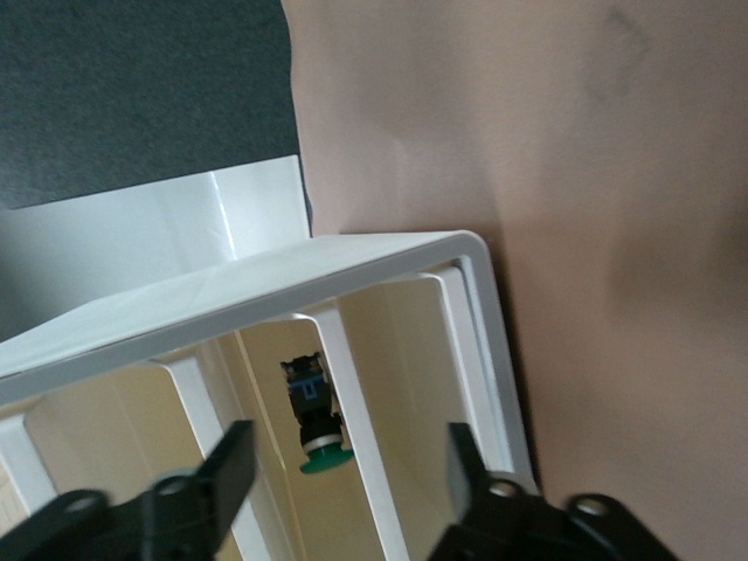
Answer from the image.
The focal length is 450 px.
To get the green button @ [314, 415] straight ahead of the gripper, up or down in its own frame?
The gripper should go down.
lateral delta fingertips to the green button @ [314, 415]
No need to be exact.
Best guess: 0.03 metres to the left.
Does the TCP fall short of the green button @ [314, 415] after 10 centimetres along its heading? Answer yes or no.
Yes
